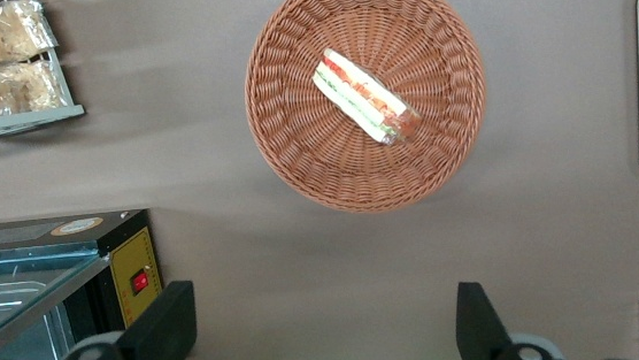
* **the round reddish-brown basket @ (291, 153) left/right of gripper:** left
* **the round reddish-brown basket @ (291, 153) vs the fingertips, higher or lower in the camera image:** higher
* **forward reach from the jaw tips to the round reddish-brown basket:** 0.43m
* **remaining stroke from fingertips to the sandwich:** 0.35m
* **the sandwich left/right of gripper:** right
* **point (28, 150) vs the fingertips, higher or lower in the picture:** higher
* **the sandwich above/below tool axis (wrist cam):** up: 0.05m
